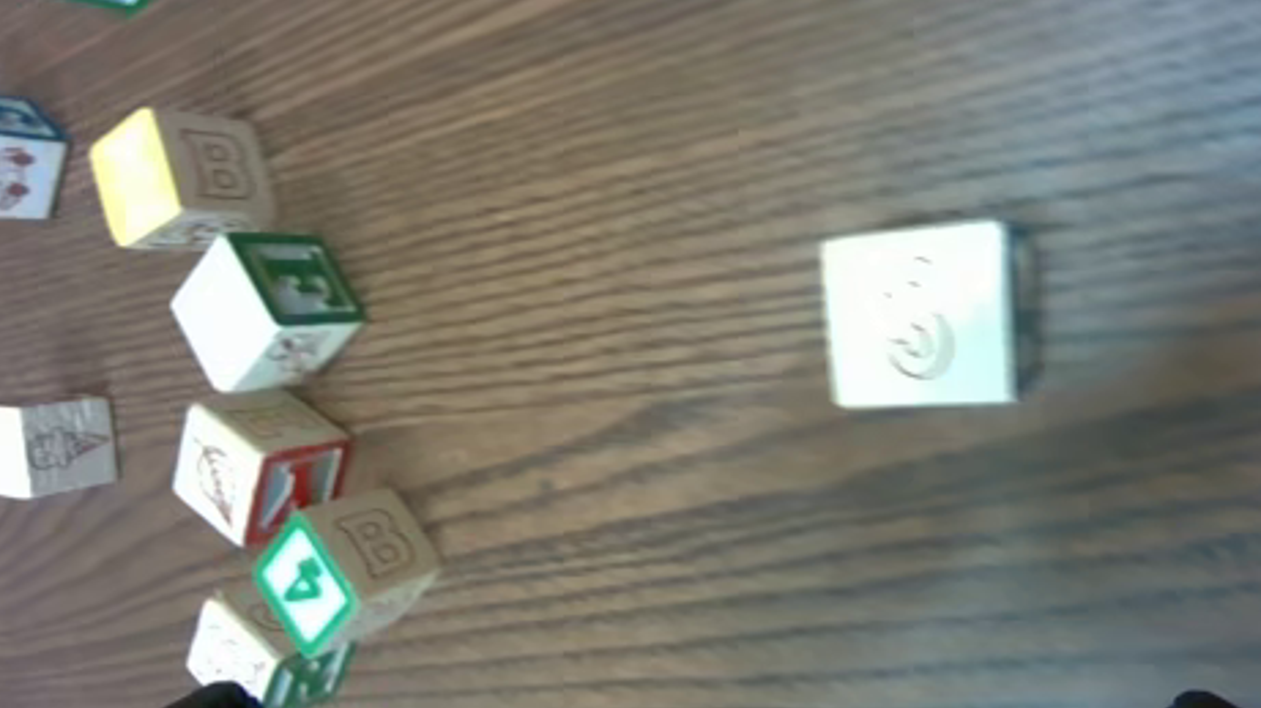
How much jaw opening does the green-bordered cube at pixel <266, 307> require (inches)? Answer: 1.6 inches.
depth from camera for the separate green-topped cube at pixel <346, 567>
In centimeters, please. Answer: 22.1 centimeters.
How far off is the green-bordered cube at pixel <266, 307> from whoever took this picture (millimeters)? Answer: 219 millimeters.
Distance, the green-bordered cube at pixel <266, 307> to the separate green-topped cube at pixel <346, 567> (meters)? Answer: 0.067 meters.
